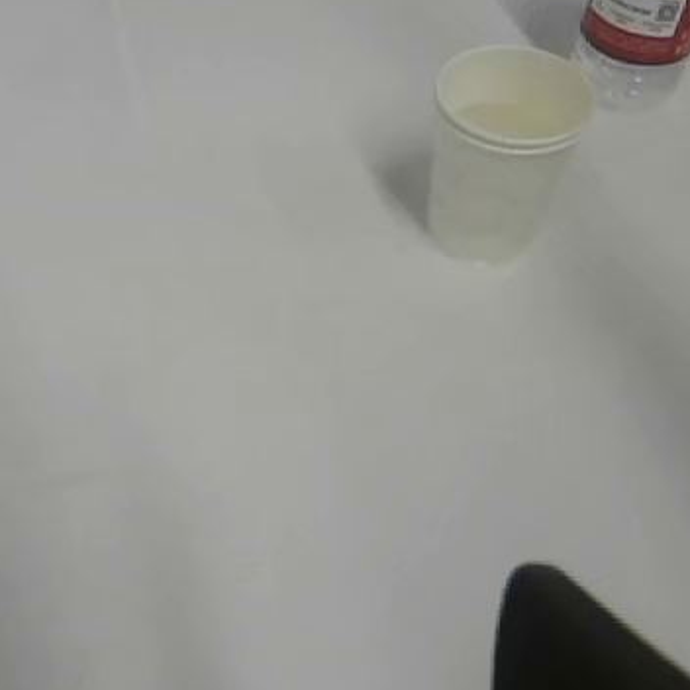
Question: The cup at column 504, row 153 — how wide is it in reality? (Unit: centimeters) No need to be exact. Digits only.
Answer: 6

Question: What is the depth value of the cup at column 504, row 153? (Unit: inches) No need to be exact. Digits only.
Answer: 17

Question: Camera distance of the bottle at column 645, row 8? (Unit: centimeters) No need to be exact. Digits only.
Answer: 51

